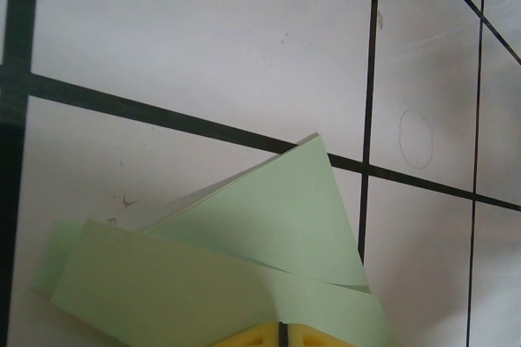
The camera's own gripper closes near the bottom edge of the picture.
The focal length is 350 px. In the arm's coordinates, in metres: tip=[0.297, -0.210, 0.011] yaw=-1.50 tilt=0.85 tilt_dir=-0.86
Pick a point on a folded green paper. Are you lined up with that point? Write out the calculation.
Folded green paper: at (263, 222)
Spot straight below the gripper: (273, 337)
Offset right in the image ~ -0.004 m
Offset up in the image ~ 0.032 m
Image right, in the arm's axes = (cos(yaw), sin(yaw)) = (cos(-1.50), sin(-1.50)) = (0.071, -0.997)
Image up, in the arm's axes = (-sin(yaw), cos(yaw)) = (0.997, 0.071)
Move = offset right * image right + offset up * image up = -0.004 * (0.071, -0.997) + 0.032 * (0.997, 0.071) = (0.032, 0.006) m
Target = tip + move = (0.297, -0.210) + (0.032, 0.006) = (0.329, -0.204) m
Length of the move = sqrt(0.032**2 + 0.006**2) = 0.033 m
Lined up (within 0.02 m)? 0.033 >= 0.02, so no
